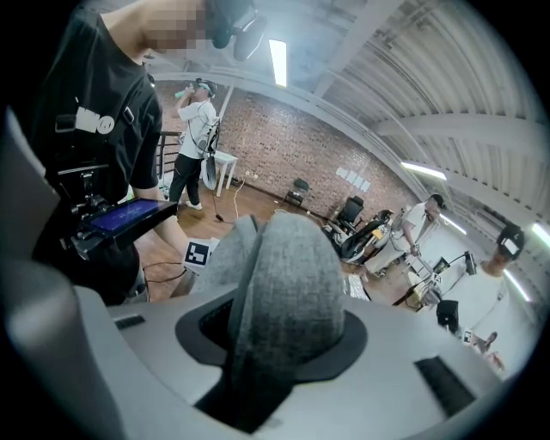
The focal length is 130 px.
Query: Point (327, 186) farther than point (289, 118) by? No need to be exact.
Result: 70 centimeters
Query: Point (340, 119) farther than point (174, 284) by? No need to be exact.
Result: 154 centimeters
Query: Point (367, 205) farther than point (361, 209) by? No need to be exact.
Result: 54 centimeters
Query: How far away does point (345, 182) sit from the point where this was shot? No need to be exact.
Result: 327 centimeters
